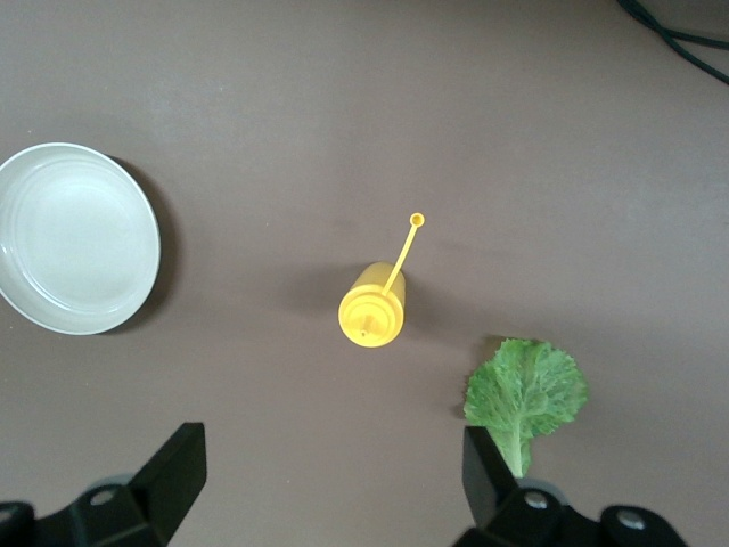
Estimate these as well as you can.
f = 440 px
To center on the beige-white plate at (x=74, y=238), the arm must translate left.
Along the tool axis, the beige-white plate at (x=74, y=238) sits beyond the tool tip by 12.7 in.
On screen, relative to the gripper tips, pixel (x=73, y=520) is lower.
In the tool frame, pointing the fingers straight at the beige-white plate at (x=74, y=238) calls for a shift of 11.9 in left and 2.5 in up.
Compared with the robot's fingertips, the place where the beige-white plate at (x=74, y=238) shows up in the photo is higher.
